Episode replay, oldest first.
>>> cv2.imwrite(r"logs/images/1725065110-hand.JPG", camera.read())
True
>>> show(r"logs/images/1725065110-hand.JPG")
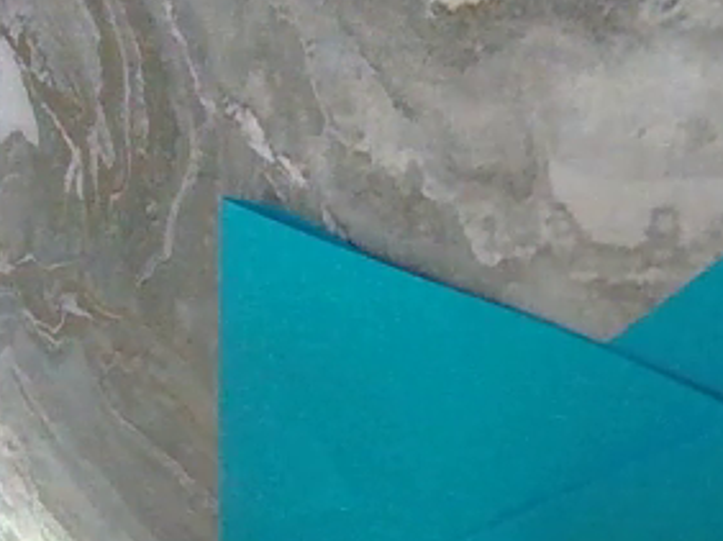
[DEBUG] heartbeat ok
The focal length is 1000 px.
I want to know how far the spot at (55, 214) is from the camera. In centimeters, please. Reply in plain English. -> The image puts the spot at (55, 214) at a depth of 16.8 cm.
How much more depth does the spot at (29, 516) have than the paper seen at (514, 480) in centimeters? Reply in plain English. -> The spot at (29, 516) is farther from the camera than the paper seen at (514, 480) by 12.0 cm.
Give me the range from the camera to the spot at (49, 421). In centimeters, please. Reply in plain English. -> The spot at (49, 421) has a depth from the camera of 18.8 cm.
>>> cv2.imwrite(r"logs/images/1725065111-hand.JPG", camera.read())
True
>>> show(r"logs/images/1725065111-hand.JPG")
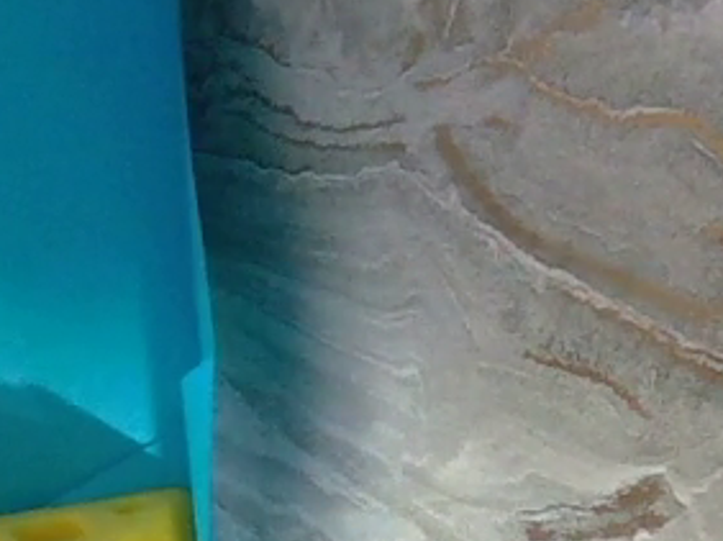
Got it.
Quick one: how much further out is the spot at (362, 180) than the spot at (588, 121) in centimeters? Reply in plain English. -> The front-to-back separation from the spot at (588, 121) back to the spot at (362, 180) is 3.2 cm.
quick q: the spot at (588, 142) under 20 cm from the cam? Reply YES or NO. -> YES
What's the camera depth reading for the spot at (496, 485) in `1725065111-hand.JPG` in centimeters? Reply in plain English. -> The image puts the spot at (496, 485) in `1725065111-hand.JPG` at a depth of 12.4 cm.
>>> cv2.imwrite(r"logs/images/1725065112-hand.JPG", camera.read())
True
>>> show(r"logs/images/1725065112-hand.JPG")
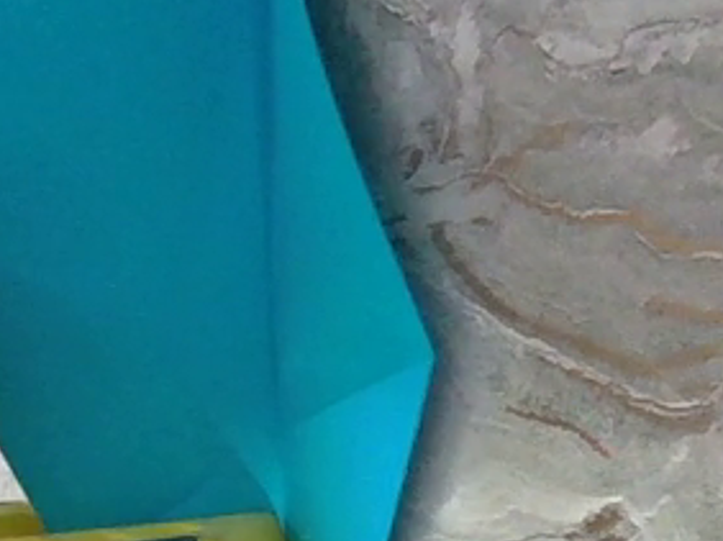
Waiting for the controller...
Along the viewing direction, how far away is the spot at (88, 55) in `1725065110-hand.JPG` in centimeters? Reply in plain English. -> Seen from the camera, the spot at (88, 55) in `1725065110-hand.JPG` lies at a depth of 14.8 cm.
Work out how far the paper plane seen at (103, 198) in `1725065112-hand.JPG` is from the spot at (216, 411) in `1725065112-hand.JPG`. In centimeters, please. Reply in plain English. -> The vector from the paper plane seen at (103, 198) in `1725065112-hand.JPG` to the spot at (216, 411) in `1725065112-hand.JPG` has a length of 4.1 cm.
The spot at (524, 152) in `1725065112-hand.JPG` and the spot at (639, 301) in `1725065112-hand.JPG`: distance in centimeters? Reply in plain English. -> In the real scene, the spot at (524, 152) in `1725065112-hand.JPG` and the spot at (639, 301) in `1725065112-hand.JPG` are separated by 2.7 cm, point to point.
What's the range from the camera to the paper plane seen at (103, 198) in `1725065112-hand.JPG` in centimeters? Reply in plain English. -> The paper plane seen at (103, 198) in `1725065112-hand.JPG` sits 17.2 cm from the camera.
